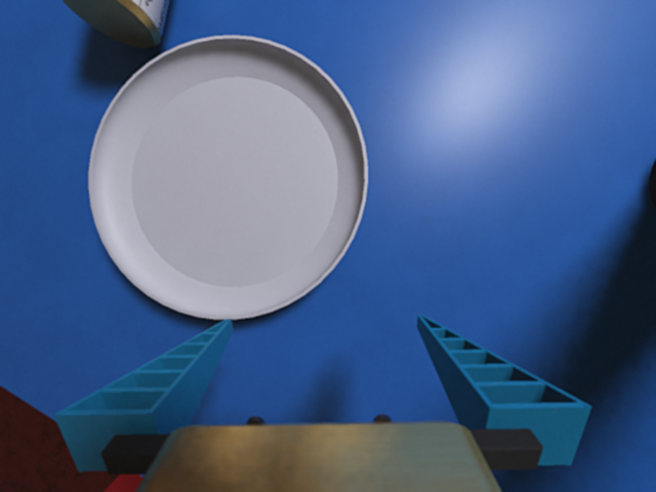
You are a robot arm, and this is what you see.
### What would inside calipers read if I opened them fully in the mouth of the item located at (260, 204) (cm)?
Approx. 22cm.

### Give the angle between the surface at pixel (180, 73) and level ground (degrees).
Approx. 26°.

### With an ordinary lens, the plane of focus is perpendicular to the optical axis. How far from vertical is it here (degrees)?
Approx. 87°.

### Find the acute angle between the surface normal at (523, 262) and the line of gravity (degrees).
Approx. 0°.

